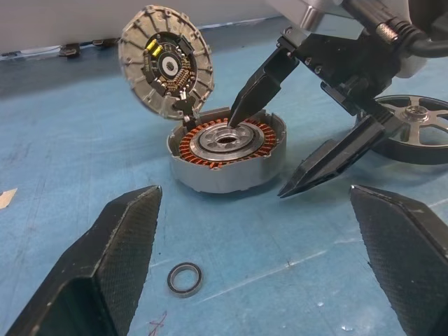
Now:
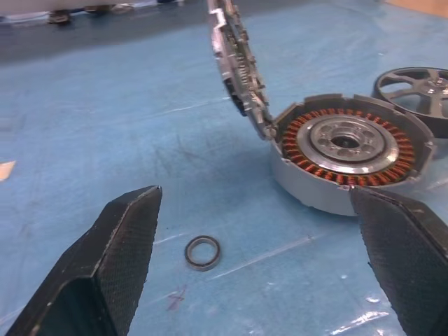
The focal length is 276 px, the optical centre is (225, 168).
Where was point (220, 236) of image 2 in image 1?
[203, 263]
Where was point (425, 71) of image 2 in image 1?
[408, 99]
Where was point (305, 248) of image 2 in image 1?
[284, 275]
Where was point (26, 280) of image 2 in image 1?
[15, 306]
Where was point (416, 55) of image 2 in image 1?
[403, 82]
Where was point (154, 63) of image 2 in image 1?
hidden
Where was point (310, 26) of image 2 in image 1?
hidden
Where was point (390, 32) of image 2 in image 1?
hidden
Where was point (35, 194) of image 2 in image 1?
[32, 220]
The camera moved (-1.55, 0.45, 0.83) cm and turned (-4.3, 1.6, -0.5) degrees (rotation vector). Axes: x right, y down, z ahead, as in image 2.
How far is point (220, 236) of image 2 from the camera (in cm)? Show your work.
Same point in image 1: (203, 263)
Lens distortion: small
Corrected for the turn = (203, 263) rotated by (4.3, -1.6, 0.5) degrees = (195, 240)
Shift in x = 195 - 220 = -25 px
Pixels from centre = 195 - 225 = -30 px
Depth = (focal length * move right - pixels from centre * move ahead) / shift = (276 * (-1.55) - (-30) * 0.83) / (-25) = (-427.8 - (-24.9)) / (-25) = -402.9 / (-25) = 16.1 cm
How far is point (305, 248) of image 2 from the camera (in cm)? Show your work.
Same point in image 1: (284, 275)
Lens distortion: small
Corrected for the turn = (284, 275) rotated by (4.3, -1.6, 0.5) degrees = (274, 252)
Shift in x = 274 - 305 = -31 px
Pixels from centre = 274 - 225 = 49 px
Depth = (focal length * move right - pixels from centre * move ahead) / shift = (276 * (-1.55) - 49 * 0.83) / (-31) = (-427.8 - 40.67) / (-31) = -468.47 / (-31) = 15.1 cm
